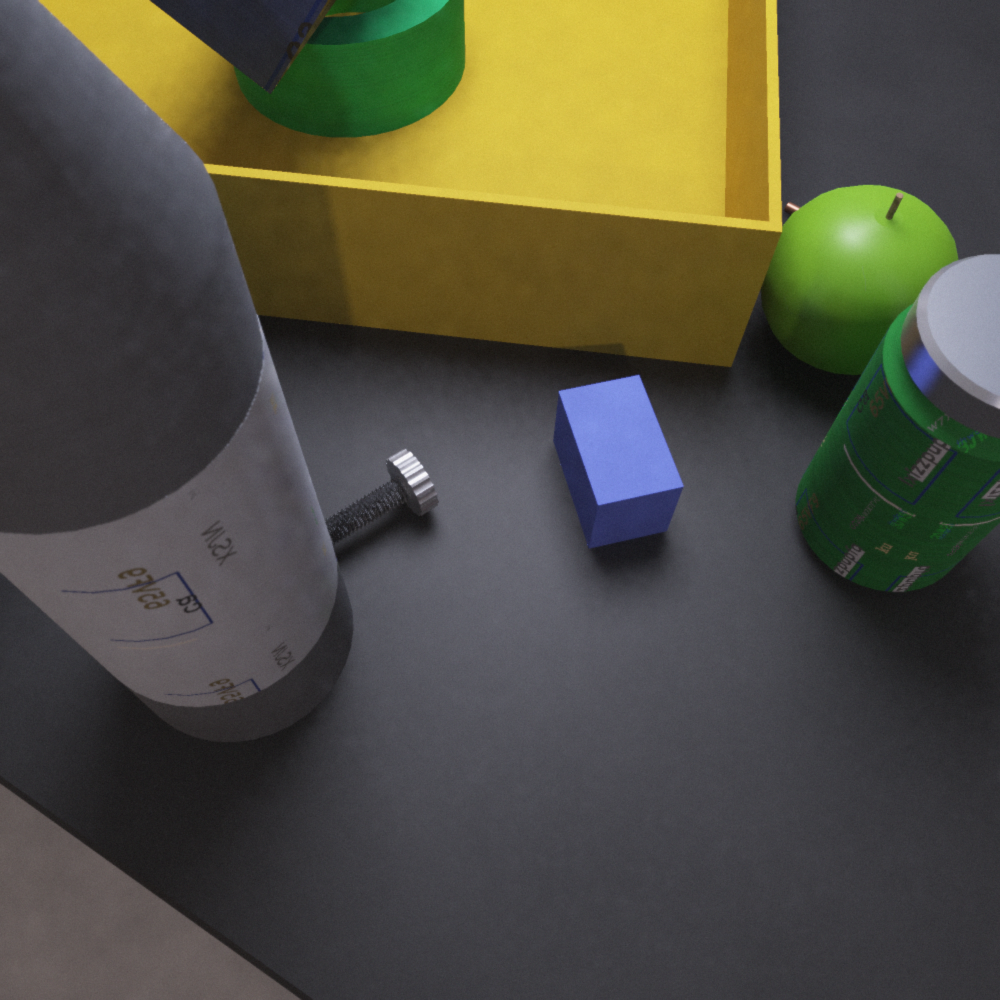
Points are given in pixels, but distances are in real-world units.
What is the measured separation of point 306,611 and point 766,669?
0.159m

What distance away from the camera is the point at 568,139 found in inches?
17.35

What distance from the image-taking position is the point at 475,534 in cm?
34.2

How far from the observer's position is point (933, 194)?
0.430 meters

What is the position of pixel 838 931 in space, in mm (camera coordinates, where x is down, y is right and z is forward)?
(129, 101, 279)

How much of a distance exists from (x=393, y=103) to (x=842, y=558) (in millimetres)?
284

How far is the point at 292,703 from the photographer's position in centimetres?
29.4

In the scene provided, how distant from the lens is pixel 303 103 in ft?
1.395

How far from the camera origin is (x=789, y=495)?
0.352m

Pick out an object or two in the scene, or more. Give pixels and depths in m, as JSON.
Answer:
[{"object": "block", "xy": [615, 461], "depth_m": 0.320}]

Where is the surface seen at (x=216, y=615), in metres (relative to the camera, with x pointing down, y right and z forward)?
(0.028, -0.068, 0.223)

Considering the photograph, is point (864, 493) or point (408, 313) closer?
point (864, 493)

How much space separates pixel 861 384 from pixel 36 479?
230 mm

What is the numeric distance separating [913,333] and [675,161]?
21.6 cm

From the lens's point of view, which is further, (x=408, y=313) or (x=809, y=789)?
(x=408, y=313)

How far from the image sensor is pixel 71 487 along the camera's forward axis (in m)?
0.162

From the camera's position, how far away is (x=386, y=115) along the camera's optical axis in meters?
0.434

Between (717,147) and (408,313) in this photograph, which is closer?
(408,313)
